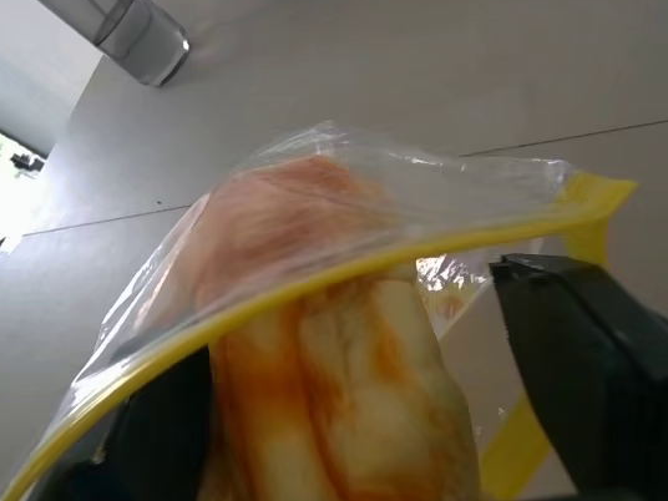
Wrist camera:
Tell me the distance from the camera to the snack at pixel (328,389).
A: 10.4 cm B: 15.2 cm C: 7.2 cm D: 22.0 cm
C
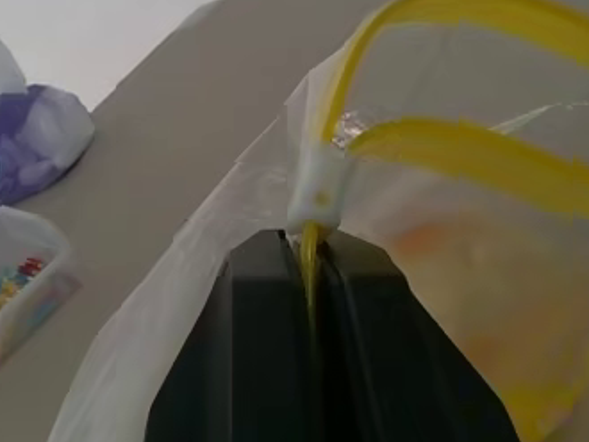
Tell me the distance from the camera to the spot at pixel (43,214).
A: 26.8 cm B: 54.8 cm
B
